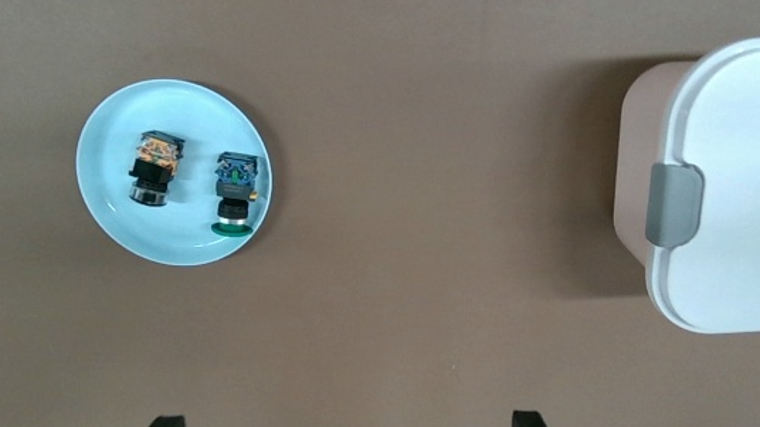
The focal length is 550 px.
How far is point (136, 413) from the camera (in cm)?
62.5
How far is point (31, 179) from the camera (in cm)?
53.6
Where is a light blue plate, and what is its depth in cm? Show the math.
Position in the image: (170, 234)
Edge pixels: (77, 172), (271, 172)
Apparent size = 271 - 77 = 194 px
Actual size ≈ 18.4 cm
Depth = focal length * actual size / apparent size = 550 * 18.4 / 194 = 52.2 cm
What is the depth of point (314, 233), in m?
0.566
